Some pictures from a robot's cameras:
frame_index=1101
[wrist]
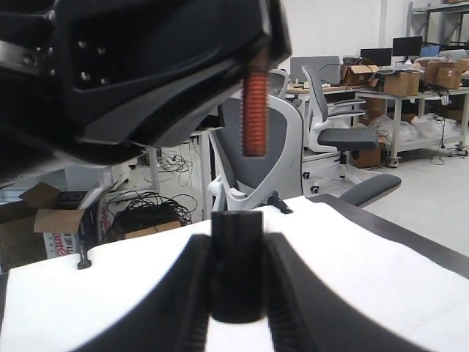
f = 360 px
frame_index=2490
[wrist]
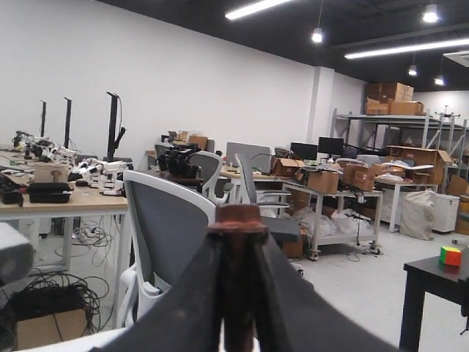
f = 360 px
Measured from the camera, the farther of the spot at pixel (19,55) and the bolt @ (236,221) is the spot at pixel (19,55).
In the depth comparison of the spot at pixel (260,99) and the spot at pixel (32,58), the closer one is the spot at pixel (32,58).
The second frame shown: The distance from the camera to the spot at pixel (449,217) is 474 cm.
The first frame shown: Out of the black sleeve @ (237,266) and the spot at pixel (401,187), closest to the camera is the black sleeve @ (237,266).
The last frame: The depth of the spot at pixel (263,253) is 10 cm.
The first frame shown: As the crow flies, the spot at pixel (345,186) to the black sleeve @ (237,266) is 289 cm.
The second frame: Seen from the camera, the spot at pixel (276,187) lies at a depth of 363 cm.
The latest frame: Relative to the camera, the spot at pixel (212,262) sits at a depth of 9 cm.
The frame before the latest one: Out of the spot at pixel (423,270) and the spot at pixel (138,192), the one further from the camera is the spot at pixel (138,192).
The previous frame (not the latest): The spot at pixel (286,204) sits 77 cm from the camera.
